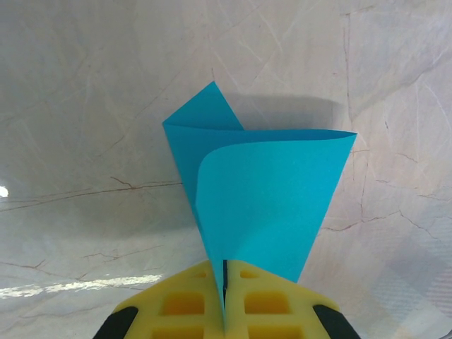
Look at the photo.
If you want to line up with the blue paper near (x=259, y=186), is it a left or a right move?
With respect to the fingers, the blue paper is located on the right.

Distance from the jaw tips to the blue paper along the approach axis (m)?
The forward distance from the fingertips along the gripper's pointing direction to the blue paper is 0.028 m.

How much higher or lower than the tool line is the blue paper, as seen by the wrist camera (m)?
The vertical component of the blue paper's offset from the gripper axis, in the wrist image, is 0.018 m up.

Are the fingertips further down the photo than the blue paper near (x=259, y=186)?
Yes.

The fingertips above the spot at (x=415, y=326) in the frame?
Yes.

